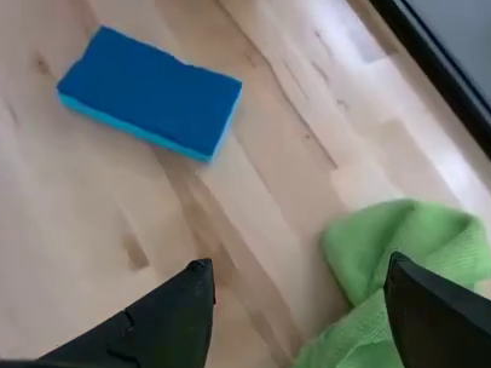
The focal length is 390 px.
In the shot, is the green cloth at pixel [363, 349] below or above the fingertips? below
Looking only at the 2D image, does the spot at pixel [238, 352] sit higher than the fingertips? no
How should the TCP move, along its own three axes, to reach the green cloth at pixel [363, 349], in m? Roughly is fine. right 0.04, down 0.08 and forward 0.06
